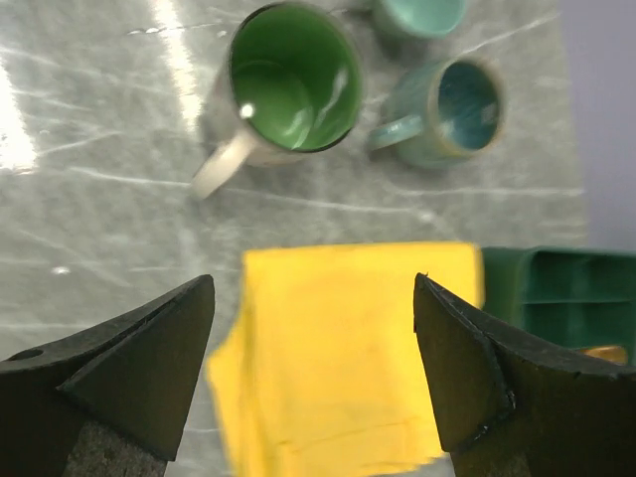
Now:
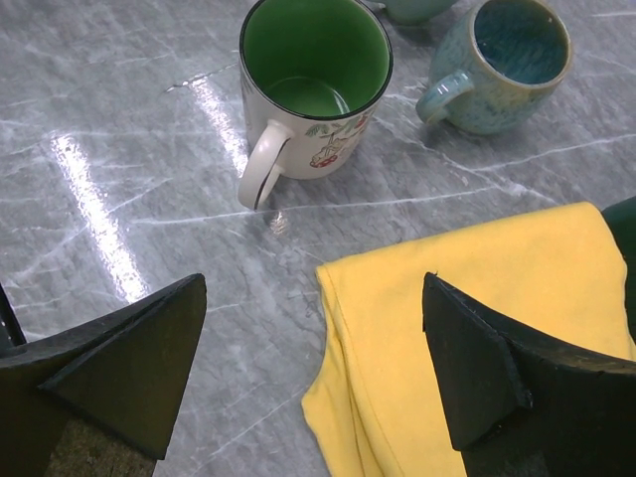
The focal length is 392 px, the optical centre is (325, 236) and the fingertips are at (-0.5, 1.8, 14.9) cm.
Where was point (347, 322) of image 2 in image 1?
[261, 304]
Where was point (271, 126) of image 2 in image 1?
[240, 138]
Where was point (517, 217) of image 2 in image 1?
[417, 243]
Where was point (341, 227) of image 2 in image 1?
[275, 217]
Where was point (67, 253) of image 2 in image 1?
out of view
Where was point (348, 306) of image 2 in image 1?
[265, 291]
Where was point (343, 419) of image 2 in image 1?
[242, 380]
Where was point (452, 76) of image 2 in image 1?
[406, 119]
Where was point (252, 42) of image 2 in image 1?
[244, 35]
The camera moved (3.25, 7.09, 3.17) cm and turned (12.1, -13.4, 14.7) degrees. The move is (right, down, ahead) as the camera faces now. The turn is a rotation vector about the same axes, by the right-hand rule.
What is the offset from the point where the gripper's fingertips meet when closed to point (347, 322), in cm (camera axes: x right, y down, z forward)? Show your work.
Same point in image 1: (261, 304)
Lens distortion: small
With the camera's turn undone = (261, 304) rotated by (-12.1, 13.4, -14.7) degrees = (383, 396)
Parallax in y = 396 - 322 = 74 px
Pixels from centre = 396 - 236 = 160 px
Depth = (focal length * move down - pixels from centre * move ahead) / parallax = (392 * 7.09 - 160 * 3.17) / 74 = (2779.28 - 507.2) / 74 = 2272.08 / 74 = 30.7 cm
Right of the camera = (x - centre x) * depth / focal length = (347 - 325) * 30.7 / 392 = 1.7 cm
Down from the camera = (y - centre y) * depth / focal length = (322 - 236) * 30.7 / 392 = 6.7 cm
From the fingertips = (right, down, depth) - fingertips = (1.7, 6.7, 30.7) - (-0.5, 1.8, 14.9) = (2.2, 4.9, 15.8) cm
Between the fingers? no
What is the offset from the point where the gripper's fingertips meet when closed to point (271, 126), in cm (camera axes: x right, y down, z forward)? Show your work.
Same point in image 1: (240, 138)
Lens distortion: small
With the camera's turn undone = (240, 138) rotated by (-12.1, 13.4, -14.7) degrees = (323, 236)
Parallax in y = 236 - 126 = 110 px
Pixels from centre = 236 - 236 = 0 px
Depth = (focal length * move down - pixels from centre * move ahead) / parallax = (392 * 7.09 - 0 * 3.17) / 110 = (2779.28 - 0) / 110 = 2779.28 / 110 = 25.3 cm
Right of the camera = (x - centre x) * depth / focal length = (271 - 325) * 25.3 / 392 = -3.5 cm
Down from the camera = (y - centre y) * depth / focal length = (126 - 236) * 25.3 / 392 = -7.1 cm
From the fingertips = (right, down, depth) - fingertips = (-3.5, -7.1, 25.3) - (-0.5, 1.8, 14.9) = (-3.0, -8.9, 10.4) cm
Between the fingers? no
